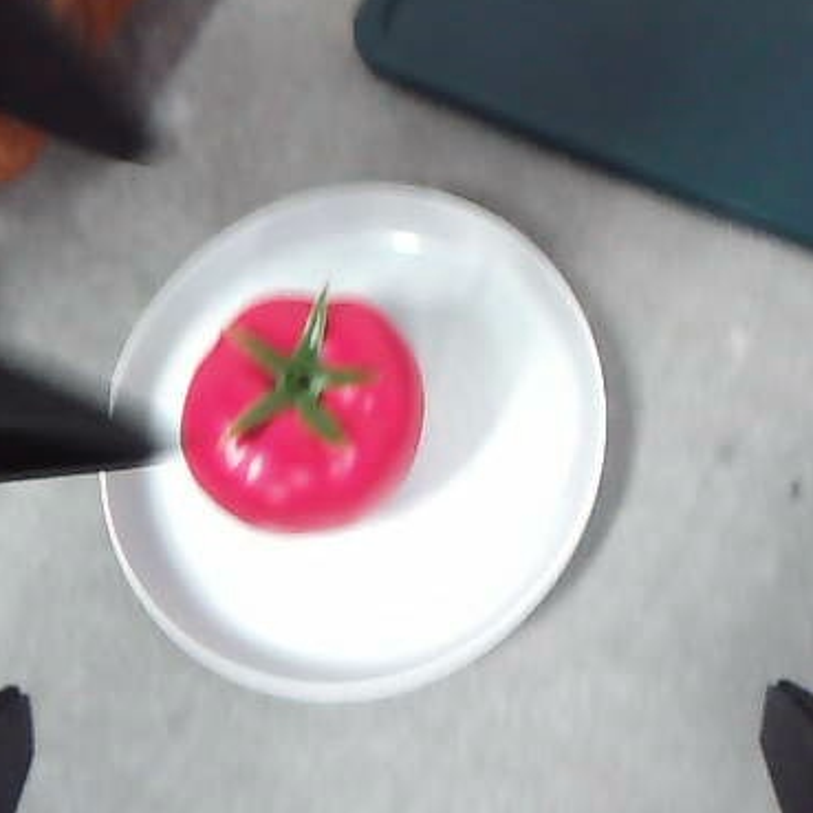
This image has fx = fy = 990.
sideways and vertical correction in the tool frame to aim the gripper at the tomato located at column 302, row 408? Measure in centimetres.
Shift 3 centimetres left and 2 centimetres down.
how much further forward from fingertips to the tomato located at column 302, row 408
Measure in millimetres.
Roughly 196 millimetres.
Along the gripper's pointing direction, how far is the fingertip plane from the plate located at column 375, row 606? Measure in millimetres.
About 202 millimetres along the axis.
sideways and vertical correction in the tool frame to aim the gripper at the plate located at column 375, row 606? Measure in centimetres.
It's 1 centimetre left and 10 centimetres down.
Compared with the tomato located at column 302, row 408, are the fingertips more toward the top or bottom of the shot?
The fingertips are nearer the bottom of the shot than the tomato located at column 302, row 408.
